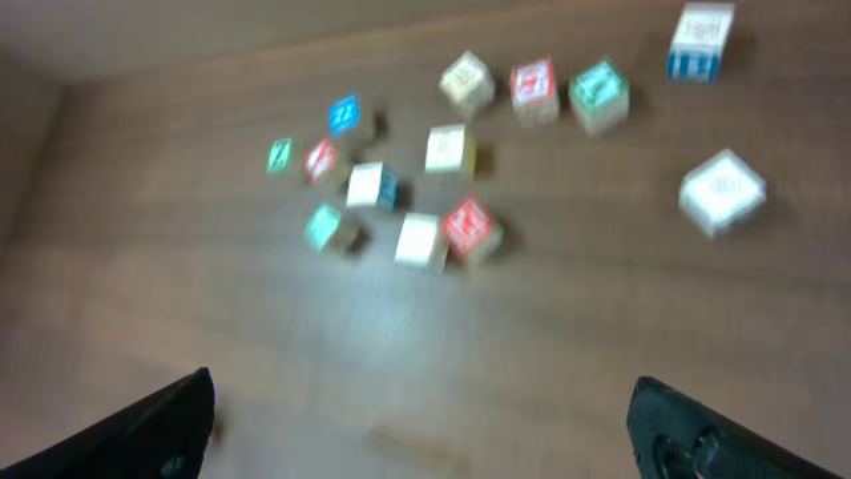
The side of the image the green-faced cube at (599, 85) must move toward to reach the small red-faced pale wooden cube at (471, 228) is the left.
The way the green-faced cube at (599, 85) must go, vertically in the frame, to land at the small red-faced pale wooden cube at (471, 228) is down.
